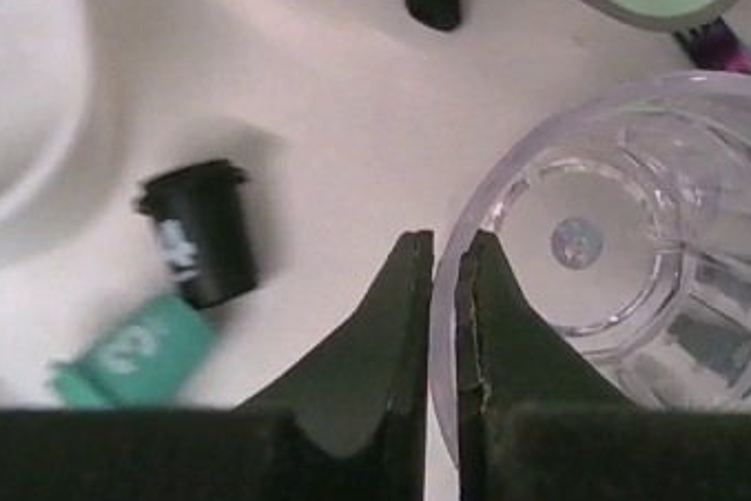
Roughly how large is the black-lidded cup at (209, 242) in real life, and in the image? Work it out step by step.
Physical size ≈ 4.3 cm
Endpoints: (184, 167), (228, 300)
Apparent size = √((228 − 184)² + (300 − 167)²) = 140 px
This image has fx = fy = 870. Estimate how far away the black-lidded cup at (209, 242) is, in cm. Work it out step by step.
Distance = focal length × physical size / apparent size = 870 × 4.3 / 140 = 26.7 cm
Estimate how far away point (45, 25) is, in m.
0.313
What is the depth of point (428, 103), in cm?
31.1
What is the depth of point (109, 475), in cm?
3.2
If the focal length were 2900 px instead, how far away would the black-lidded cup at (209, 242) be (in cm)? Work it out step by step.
Distance = focal length × physical size / apparent size = 2900 × 4.3 / 140 = 89.1 cm
